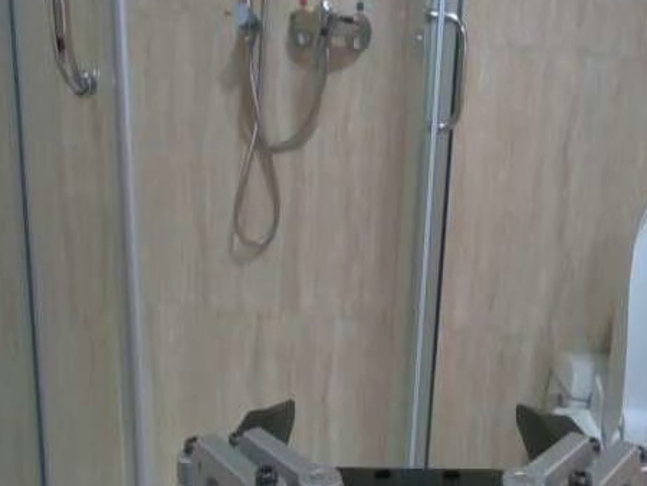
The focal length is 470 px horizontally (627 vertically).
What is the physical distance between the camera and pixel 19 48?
0.49 meters

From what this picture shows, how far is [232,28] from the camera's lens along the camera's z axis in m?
1.23

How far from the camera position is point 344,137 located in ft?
4.09

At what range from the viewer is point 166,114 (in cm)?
127.7

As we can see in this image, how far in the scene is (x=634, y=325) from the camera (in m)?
0.95

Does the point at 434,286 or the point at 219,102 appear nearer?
the point at 434,286

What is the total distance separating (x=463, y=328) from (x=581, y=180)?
1.454 ft

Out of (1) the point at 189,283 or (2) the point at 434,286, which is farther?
(1) the point at 189,283

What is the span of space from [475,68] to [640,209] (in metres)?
0.55

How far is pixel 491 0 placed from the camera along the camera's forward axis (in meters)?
1.17

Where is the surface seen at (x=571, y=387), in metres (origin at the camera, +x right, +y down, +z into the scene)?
(0.629, 0.273, 1.108)

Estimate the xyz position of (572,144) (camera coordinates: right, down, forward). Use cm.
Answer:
(67.6, -20.1, 119.6)

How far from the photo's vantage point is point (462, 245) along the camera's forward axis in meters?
1.26

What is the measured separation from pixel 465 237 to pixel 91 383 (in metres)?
1.02

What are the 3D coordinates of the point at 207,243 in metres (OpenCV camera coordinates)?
(-0.301, 0.002, 1.312)

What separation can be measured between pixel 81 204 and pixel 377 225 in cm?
72.1

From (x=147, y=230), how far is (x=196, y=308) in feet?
0.65

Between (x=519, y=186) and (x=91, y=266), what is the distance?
111.8 cm

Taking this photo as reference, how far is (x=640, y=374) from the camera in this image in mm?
957

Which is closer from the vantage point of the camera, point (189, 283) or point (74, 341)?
point (74, 341)

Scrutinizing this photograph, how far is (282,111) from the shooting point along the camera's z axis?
49.24 inches
